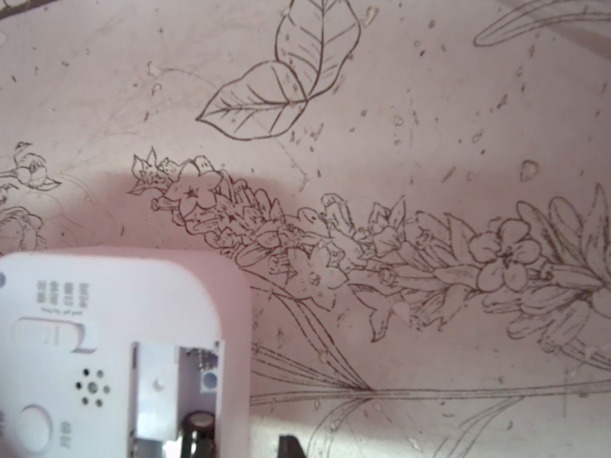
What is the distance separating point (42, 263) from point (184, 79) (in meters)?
0.082

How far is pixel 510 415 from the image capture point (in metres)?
0.133

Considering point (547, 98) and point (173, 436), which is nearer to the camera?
point (173, 436)

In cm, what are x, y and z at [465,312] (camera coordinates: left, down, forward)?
(-5.2, 2.6, 13.4)

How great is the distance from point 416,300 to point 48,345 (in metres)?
0.115

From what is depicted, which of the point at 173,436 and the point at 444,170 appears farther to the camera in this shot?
the point at 444,170

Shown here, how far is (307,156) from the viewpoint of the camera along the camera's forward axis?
138 mm

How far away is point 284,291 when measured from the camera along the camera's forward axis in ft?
0.447

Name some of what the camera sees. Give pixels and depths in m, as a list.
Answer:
- battery (200, 419): 0.094 m

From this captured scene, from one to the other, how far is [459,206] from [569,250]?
0.115ft

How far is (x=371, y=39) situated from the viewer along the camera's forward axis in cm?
13.9

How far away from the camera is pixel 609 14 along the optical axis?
137 millimetres

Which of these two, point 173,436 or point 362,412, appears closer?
point 173,436

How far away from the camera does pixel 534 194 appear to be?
0.444 ft

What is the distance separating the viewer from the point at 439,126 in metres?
0.137

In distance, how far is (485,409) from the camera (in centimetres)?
13.3

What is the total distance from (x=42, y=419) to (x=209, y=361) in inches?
1.88

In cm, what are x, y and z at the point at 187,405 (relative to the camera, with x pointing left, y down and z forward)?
(3.1, 4.3, 9.4)
